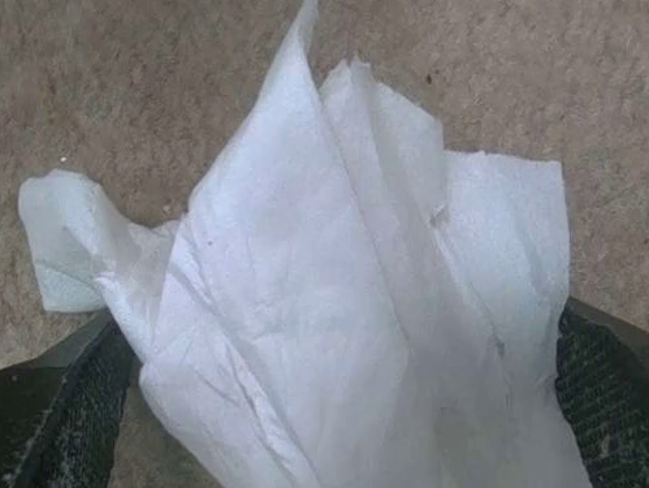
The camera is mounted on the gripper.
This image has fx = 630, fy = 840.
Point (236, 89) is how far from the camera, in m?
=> 0.149 meters
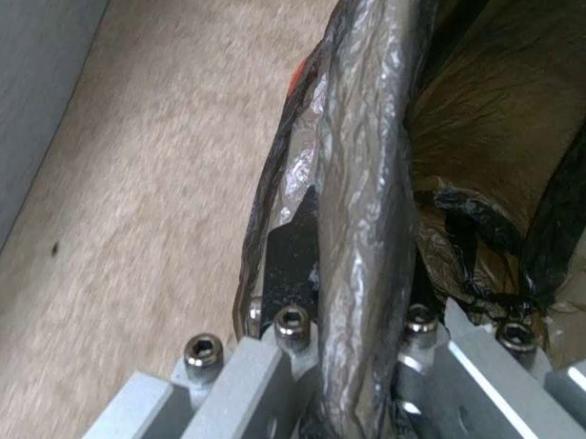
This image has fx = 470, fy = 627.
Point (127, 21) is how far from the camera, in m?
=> 0.798 meters
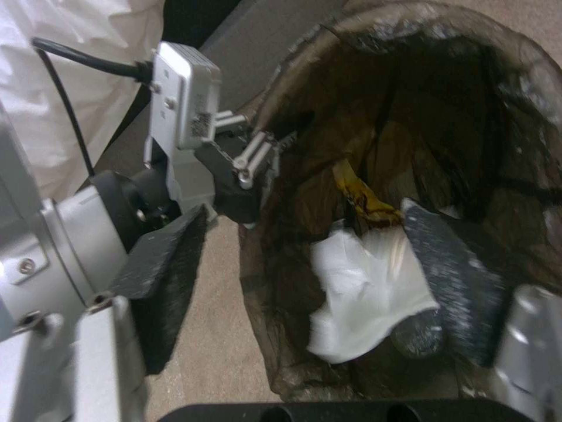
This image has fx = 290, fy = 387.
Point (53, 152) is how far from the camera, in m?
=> 0.595 meters
